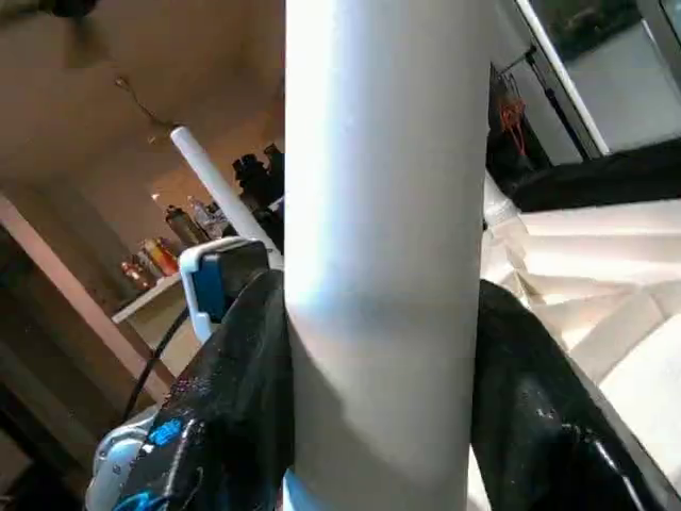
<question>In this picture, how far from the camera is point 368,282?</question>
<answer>Approx. 74 mm.</answer>
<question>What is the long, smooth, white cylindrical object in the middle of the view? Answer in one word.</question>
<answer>pole</answer>
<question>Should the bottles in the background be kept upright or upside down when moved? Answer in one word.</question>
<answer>upright</answer>
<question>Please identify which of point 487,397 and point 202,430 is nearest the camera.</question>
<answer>Point 202,430.</answer>
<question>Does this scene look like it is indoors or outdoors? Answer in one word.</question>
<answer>indoors</answer>
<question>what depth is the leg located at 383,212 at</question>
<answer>Approx. 72 mm.</answer>
